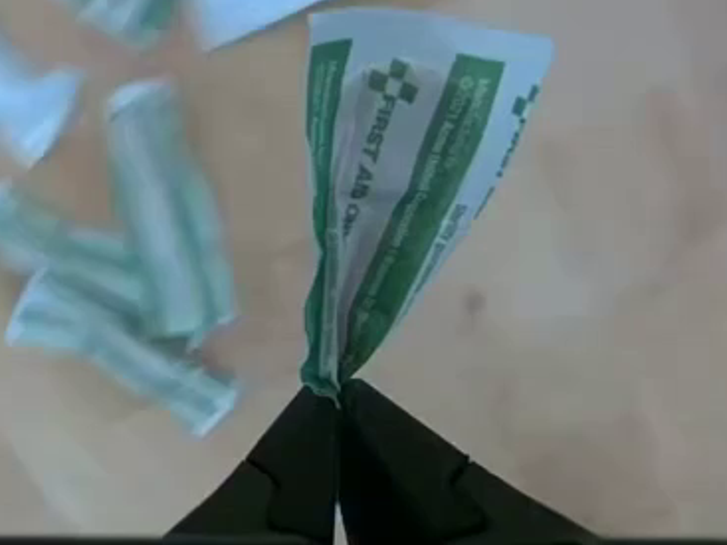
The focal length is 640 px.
is the point at 131,121 behind the point at 411,383 depth-wise
(Y/N)
N
does the point at 201,254 sit closer to the lens than the point at 710,446 does
(Y/N)
Y
Between the point at 201,254 and the point at 670,0, how far is it? Roughly is fine.
roughly 16 cm
